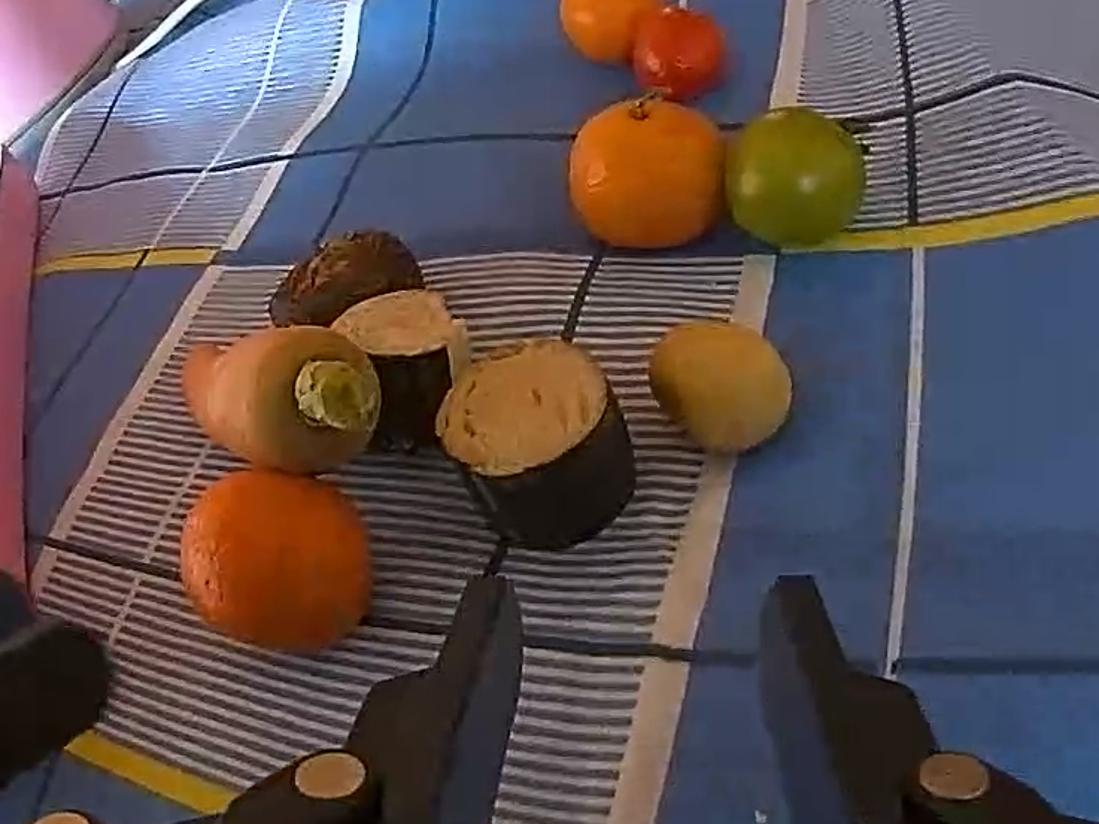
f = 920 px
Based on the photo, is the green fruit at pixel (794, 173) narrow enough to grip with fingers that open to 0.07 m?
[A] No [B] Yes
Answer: [B] Yes
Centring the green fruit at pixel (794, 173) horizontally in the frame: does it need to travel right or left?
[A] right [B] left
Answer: [B] left
